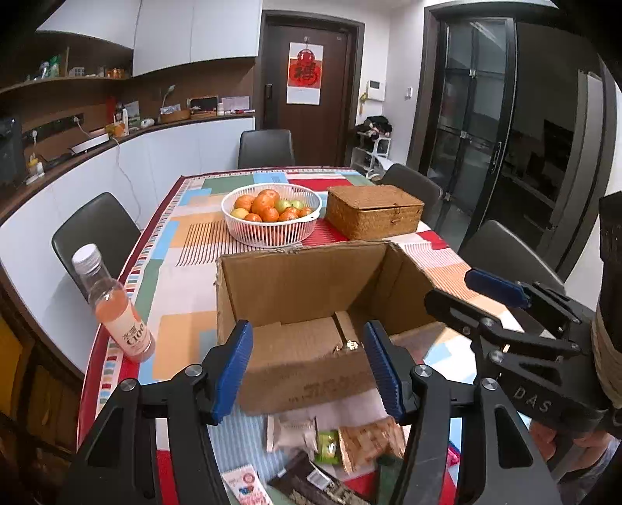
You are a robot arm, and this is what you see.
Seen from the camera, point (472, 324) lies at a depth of 10.0 cm.
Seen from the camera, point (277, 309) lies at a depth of 34.5 cm.
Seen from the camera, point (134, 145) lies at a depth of 118.5 cm.
